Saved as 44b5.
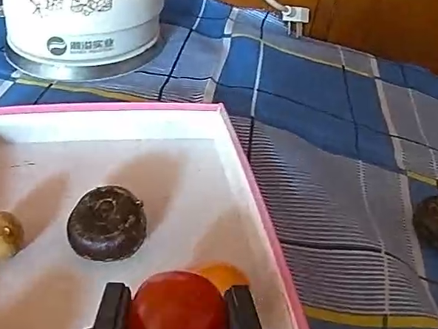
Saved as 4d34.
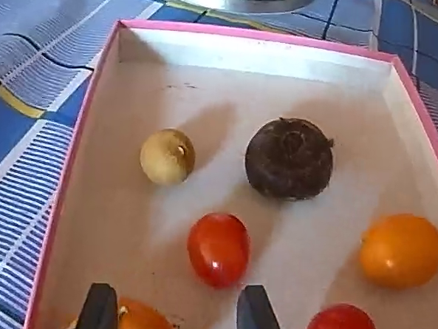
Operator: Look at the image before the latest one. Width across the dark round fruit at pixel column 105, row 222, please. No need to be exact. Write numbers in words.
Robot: Four centimetres
